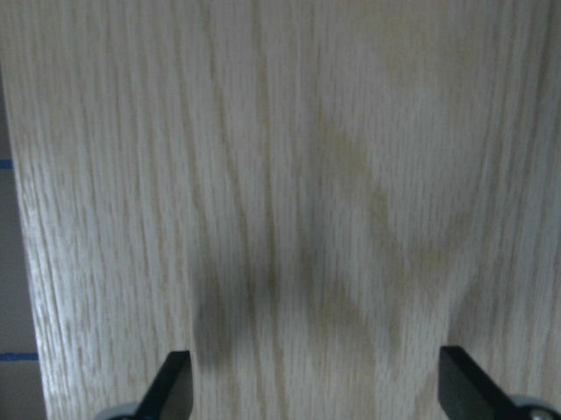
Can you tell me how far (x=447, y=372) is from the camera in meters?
0.137

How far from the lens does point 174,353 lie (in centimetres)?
14.1

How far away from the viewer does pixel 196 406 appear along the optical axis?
160 mm

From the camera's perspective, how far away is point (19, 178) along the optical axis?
158 mm

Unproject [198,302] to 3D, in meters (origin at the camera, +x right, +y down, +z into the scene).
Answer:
(-0.034, 0.038, 0.168)

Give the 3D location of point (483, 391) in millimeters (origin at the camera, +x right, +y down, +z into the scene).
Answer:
(57, 51, 114)

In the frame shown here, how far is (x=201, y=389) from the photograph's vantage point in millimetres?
176

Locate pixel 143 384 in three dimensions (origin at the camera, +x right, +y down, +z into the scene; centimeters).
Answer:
(-5.8, 7.3, 17.1)

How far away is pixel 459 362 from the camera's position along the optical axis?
0.131 meters

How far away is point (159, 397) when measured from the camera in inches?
4.51

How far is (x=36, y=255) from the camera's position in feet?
0.532

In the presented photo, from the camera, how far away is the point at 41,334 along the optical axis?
0.548 ft
